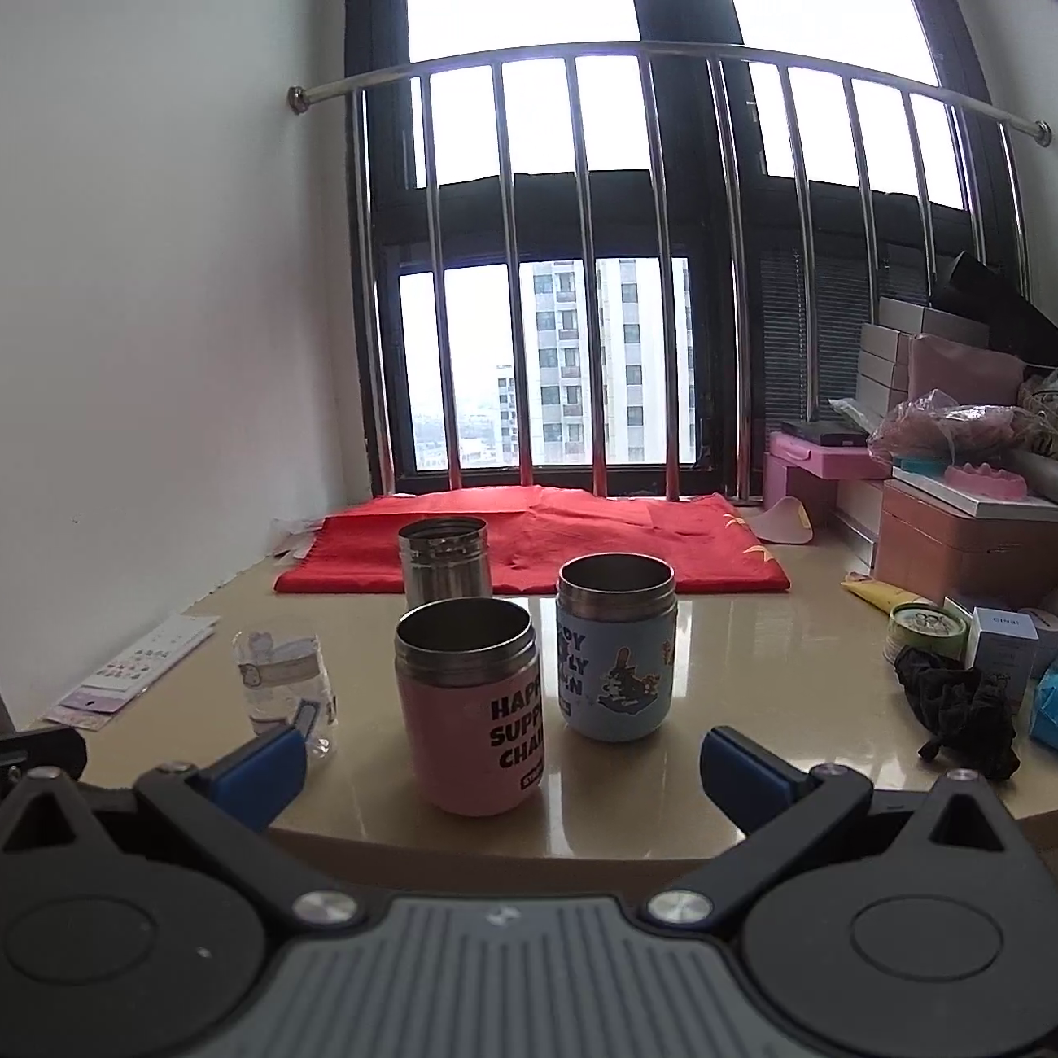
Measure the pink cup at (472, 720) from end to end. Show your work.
Real size ≈ 13.3 cm
Opposite edges: (460, 598), (482, 816)
Size in pixels = √((482 - 460)² + (816 - 598)²) = 219 px
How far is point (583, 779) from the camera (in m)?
0.381
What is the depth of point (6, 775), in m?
0.120
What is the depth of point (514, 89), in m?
0.846
